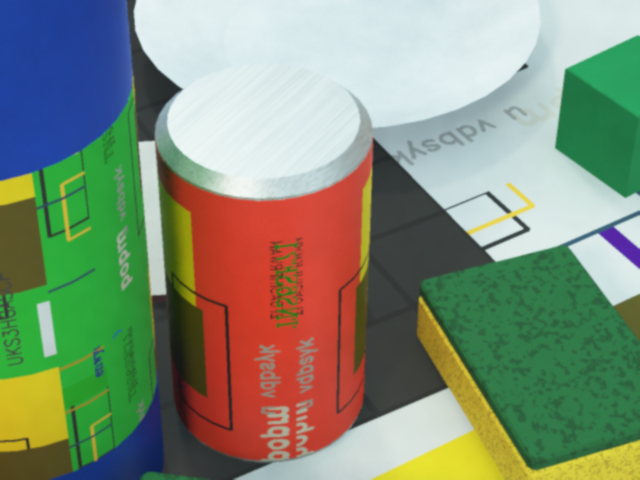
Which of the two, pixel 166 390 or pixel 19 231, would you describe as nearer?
pixel 19 231

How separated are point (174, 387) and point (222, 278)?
0.248 ft

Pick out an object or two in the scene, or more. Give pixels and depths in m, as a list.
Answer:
- can (266, 258): 0.482 m

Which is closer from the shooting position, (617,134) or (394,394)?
(394,394)

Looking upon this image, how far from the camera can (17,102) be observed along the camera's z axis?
0.40 meters

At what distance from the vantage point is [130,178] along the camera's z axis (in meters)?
0.45

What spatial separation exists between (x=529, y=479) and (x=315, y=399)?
0.07m

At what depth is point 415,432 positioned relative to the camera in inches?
21.97

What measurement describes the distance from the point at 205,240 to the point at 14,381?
0.07 meters

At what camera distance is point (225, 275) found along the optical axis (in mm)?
489

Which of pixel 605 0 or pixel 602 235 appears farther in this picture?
pixel 605 0

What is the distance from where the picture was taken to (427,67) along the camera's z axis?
716 millimetres

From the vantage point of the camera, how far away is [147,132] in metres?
0.69

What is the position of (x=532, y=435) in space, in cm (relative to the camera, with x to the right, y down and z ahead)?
(6.8, 6.3, 52.0)

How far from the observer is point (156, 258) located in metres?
0.62

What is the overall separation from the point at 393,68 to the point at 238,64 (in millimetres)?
68

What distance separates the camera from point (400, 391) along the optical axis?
1.876 feet

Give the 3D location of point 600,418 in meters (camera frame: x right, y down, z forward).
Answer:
(0.091, 0.058, 0.526)
